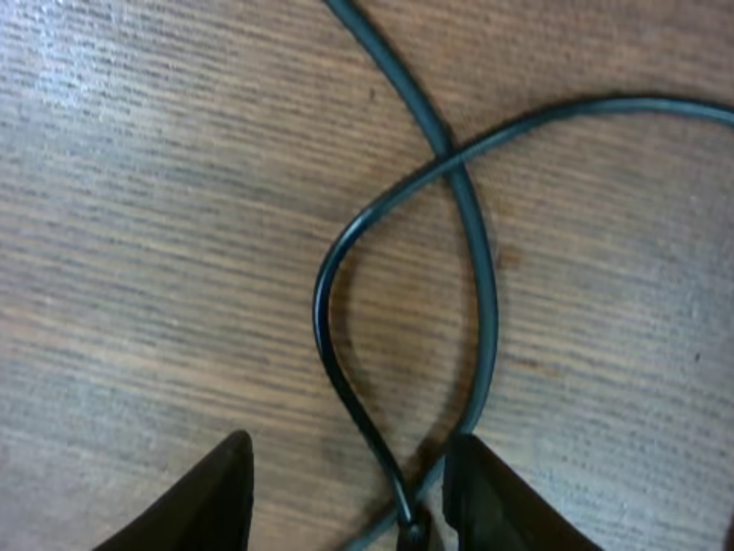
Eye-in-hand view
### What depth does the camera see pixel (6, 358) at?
Somewhere near 4.5 in.

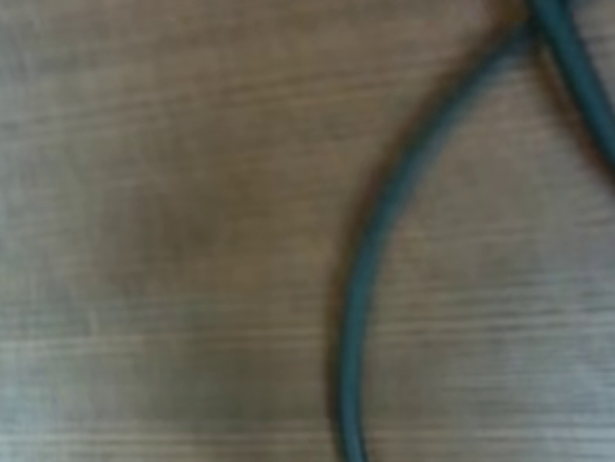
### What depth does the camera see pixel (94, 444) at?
Somewhere near 4.9 in.

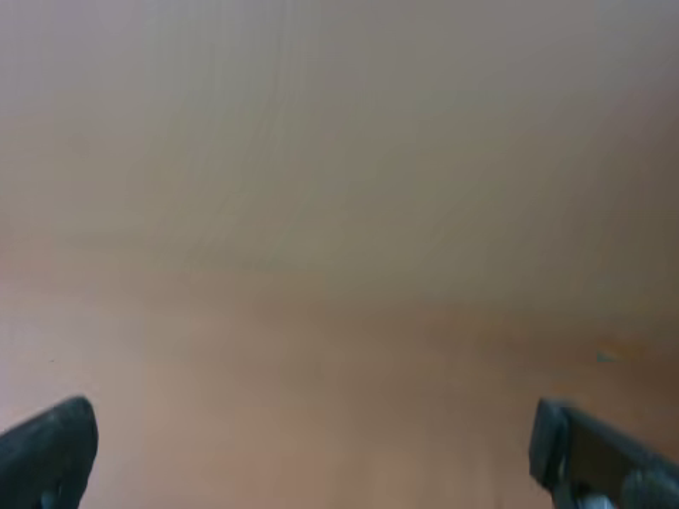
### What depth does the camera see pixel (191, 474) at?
Somewhere near 13.1 in.

